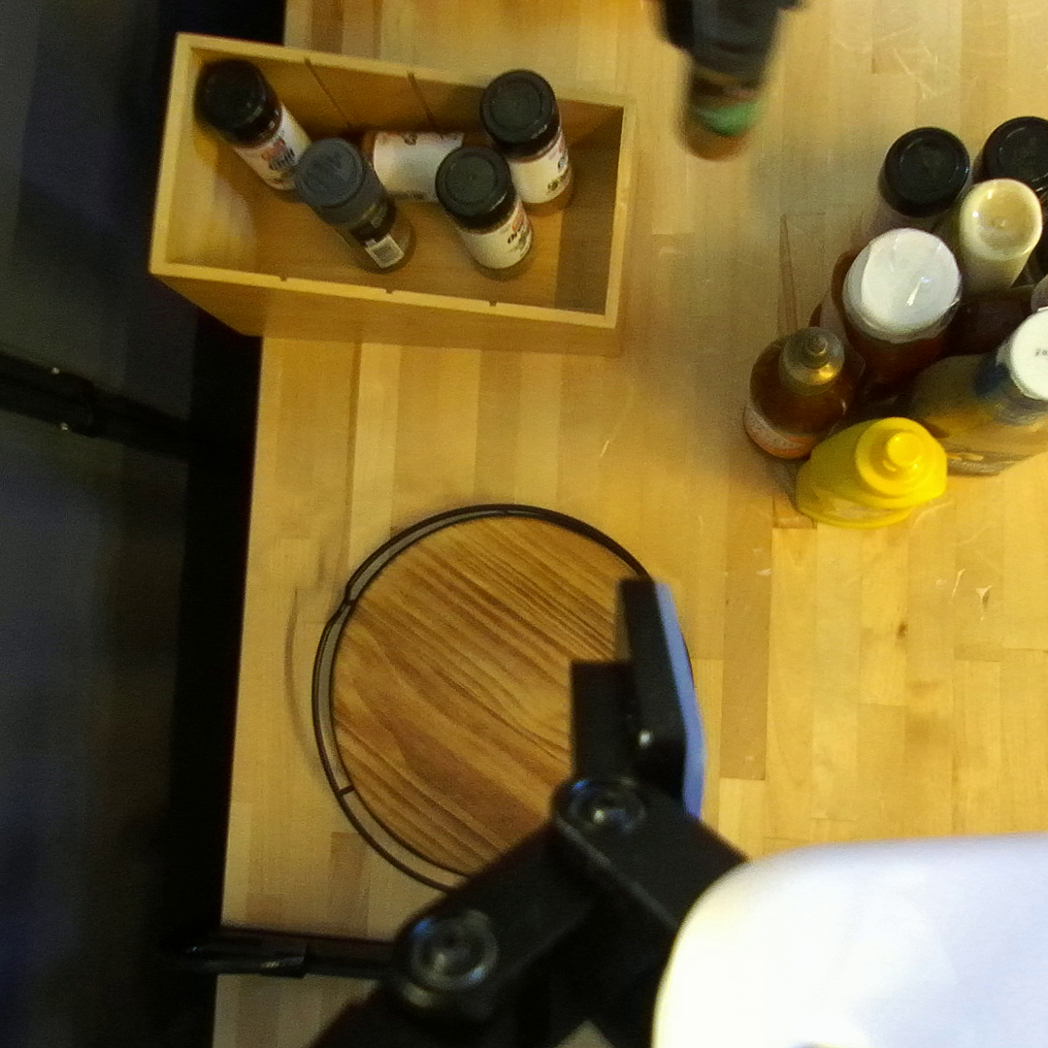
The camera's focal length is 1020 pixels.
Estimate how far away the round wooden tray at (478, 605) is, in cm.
65.3
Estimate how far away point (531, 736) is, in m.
0.643
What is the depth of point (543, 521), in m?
0.657
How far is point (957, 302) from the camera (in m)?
0.514
